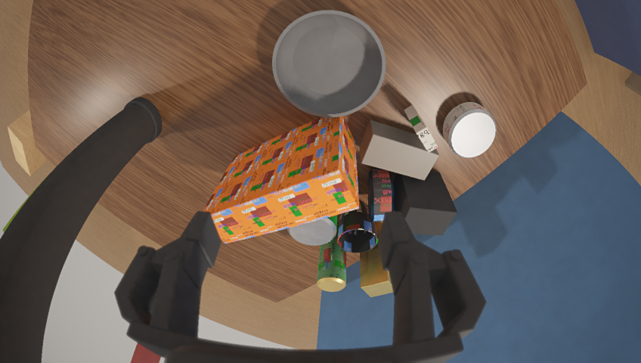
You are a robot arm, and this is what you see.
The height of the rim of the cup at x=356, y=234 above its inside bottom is 68 mm.
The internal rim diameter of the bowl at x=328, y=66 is 129 mm.
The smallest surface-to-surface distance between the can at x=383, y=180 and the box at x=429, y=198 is 7 mm.
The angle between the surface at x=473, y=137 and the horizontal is 0 deg.
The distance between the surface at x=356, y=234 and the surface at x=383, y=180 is 155 mm.
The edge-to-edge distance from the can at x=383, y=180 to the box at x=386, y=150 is 9 mm.
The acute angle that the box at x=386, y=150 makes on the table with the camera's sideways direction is 14 deg.
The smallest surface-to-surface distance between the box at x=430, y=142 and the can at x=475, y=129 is 32 mm.
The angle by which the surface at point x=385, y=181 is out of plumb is 19 deg.
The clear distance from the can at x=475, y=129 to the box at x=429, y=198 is 55 mm.
